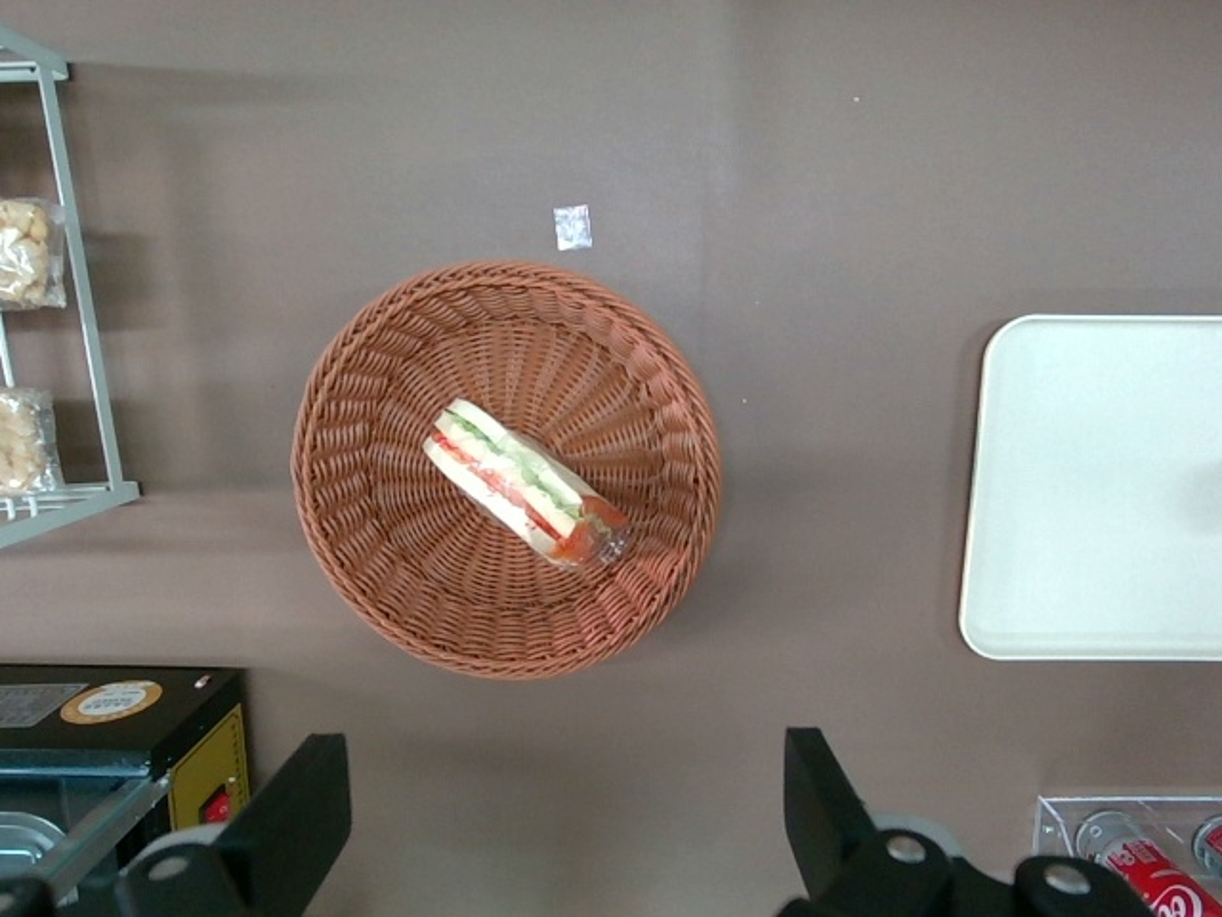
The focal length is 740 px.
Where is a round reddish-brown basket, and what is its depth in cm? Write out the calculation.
Position in the image: (382, 554)
Edge pixels: (293, 471), (718, 471)
Size in the image = 718 - 293 = 425 px
Actual size ≈ 29.3 cm
Depth = focal length × actual size / size in the image = 740 × 29.3 / 425 = 51.0 cm
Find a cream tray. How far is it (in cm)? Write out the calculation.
Position in the image: (1098, 488)
Edge pixels: (1090, 316), (1090, 660)
Size in the image = 660 - 316 = 344 px
Actual size ≈ 26.7 cm
Depth = focal length × actual size / size in the image = 740 × 26.7 / 344 = 57.4 cm
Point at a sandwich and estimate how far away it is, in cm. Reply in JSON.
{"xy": [526, 484], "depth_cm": 46.7}
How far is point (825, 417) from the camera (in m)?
0.554
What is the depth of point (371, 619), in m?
0.529
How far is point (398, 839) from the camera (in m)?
0.627
